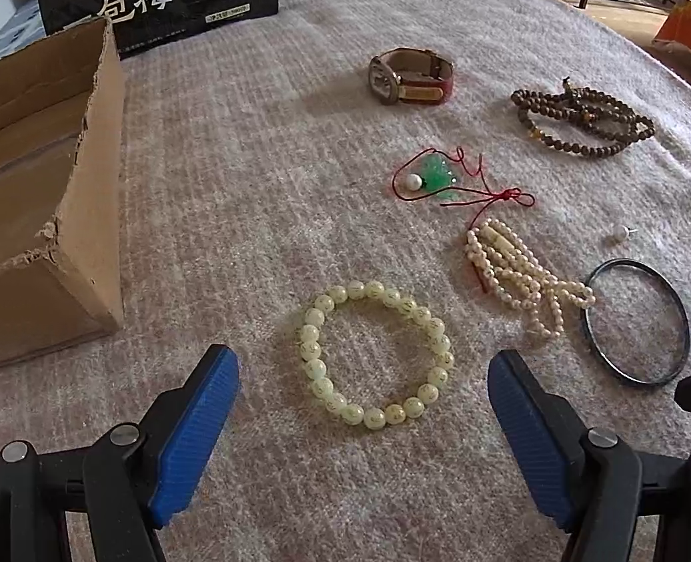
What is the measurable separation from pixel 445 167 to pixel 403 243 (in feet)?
0.19

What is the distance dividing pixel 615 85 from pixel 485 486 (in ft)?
1.16

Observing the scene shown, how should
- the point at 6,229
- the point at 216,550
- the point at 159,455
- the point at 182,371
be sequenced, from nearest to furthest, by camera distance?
the point at 159,455 < the point at 216,550 < the point at 182,371 < the point at 6,229

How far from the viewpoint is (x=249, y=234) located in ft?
0.63

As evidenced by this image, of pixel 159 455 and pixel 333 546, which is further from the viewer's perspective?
pixel 333 546

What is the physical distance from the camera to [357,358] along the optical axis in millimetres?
160

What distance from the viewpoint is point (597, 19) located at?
4.129ft

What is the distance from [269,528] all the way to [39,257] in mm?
120

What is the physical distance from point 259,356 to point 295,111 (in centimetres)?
16.2

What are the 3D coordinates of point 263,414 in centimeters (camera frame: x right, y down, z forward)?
(-3.1, 5.0, 14.7)

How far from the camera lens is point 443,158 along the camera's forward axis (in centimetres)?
22.3

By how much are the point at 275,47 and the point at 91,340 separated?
26.8 cm

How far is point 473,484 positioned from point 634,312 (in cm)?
11.5

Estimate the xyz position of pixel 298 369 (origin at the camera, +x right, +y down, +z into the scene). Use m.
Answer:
(-0.018, 0.035, 0.157)

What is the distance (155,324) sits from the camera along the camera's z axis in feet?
0.55

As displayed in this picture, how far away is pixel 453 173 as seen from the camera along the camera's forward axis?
0.708ft

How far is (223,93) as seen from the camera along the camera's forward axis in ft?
0.86

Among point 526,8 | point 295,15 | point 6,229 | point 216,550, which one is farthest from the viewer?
point 526,8

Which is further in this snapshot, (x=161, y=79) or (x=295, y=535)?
(x=161, y=79)

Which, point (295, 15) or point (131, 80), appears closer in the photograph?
point (131, 80)

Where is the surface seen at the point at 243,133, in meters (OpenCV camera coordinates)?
(-0.063, -0.089, 0.234)

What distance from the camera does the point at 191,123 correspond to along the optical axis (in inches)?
9.60

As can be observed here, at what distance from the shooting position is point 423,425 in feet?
0.48
